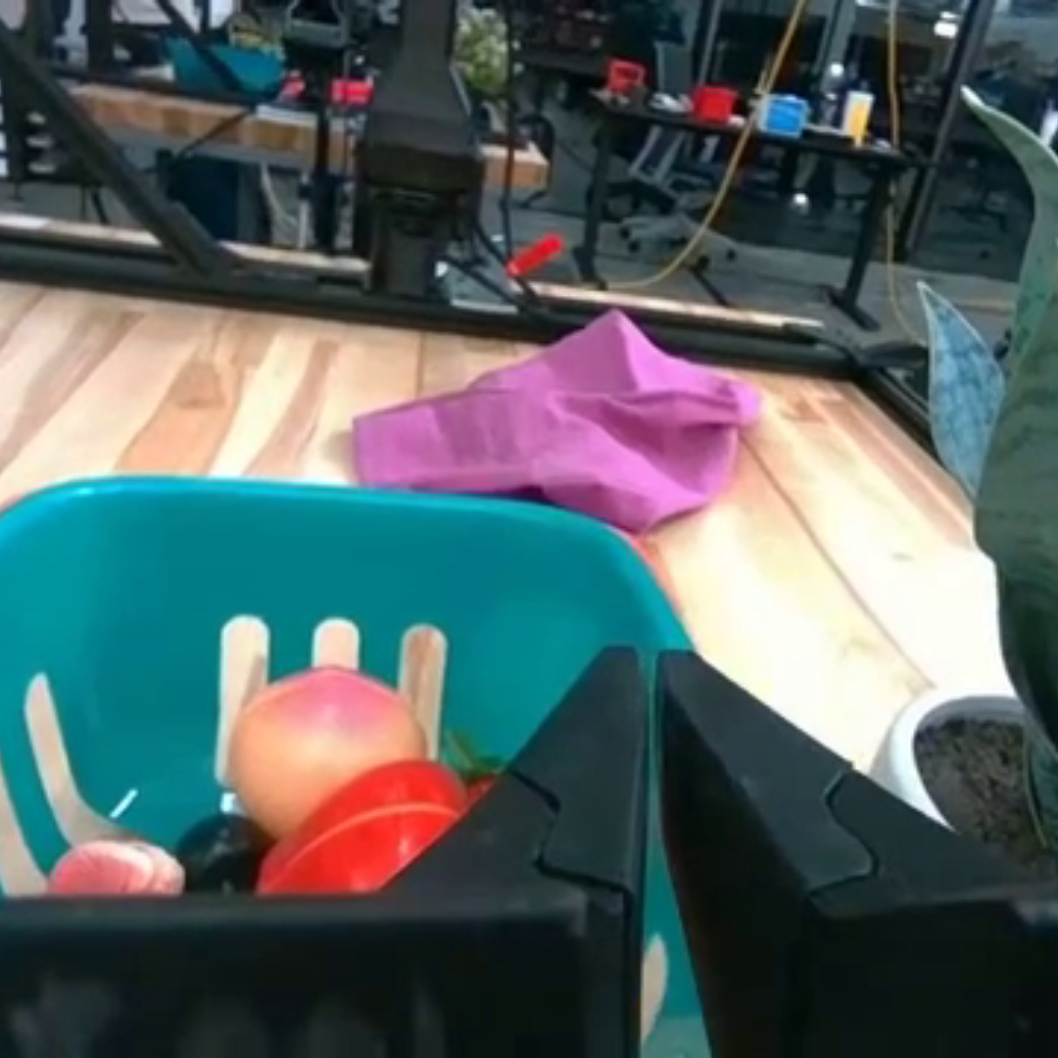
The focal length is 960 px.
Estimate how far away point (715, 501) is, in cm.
53.4
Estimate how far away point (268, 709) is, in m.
0.260
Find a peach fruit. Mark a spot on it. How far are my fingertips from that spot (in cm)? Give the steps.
Where the fingertips would meet: at (673, 687), depth ≈ 10.9 cm
Peach fruit: at (327, 733), depth ≈ 25.0 cm
Forward = object depth − fingertip depth = 25.0 − 10.9 = 14.1 cm
Right of the fingertips ≈ -7.6 cm
Down from the fingertips ≈ 3.6 cm
Total distance = √(forward² + right² + down²) = √(14.1² + (-7.6)² + 3.6²) = 16.4 cm
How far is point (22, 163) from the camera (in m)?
1.684
